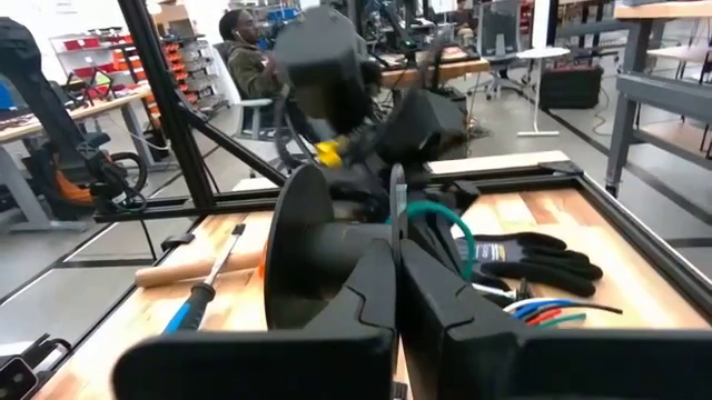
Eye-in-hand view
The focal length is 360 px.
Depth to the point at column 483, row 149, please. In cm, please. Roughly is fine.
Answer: 298 cm
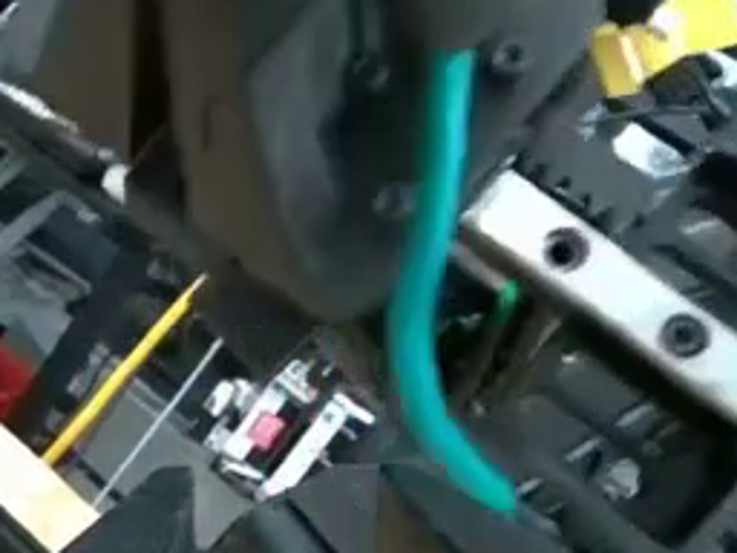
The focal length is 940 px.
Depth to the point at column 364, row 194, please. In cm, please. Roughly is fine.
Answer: 13 cm
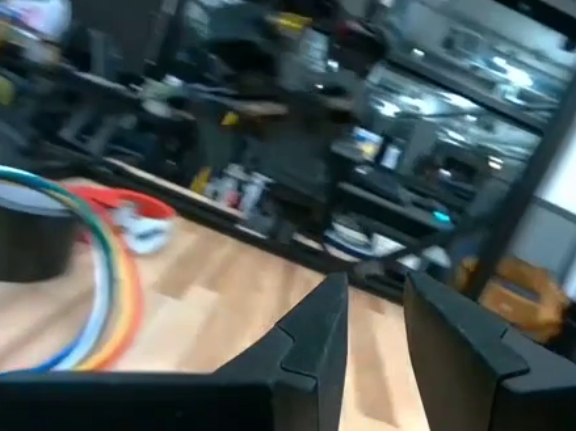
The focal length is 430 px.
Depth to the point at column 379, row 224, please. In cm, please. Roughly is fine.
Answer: 116 cm
